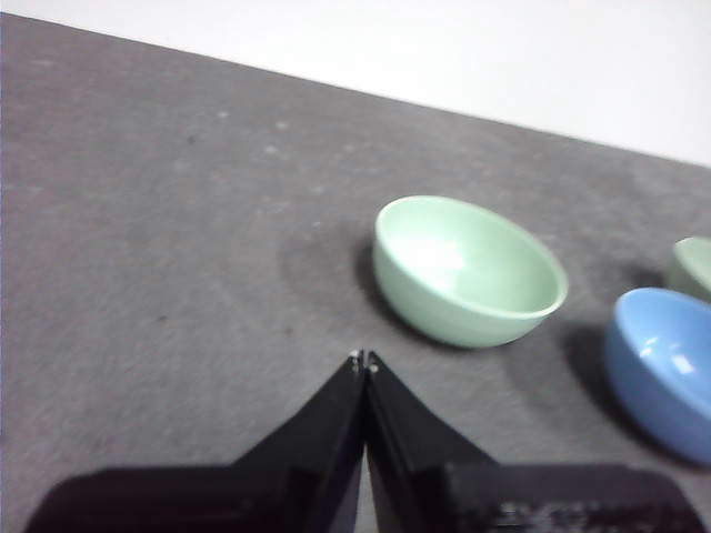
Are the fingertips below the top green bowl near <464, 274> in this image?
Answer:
yes
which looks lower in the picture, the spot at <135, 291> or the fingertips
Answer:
the fingertips
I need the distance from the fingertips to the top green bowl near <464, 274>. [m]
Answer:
0.284
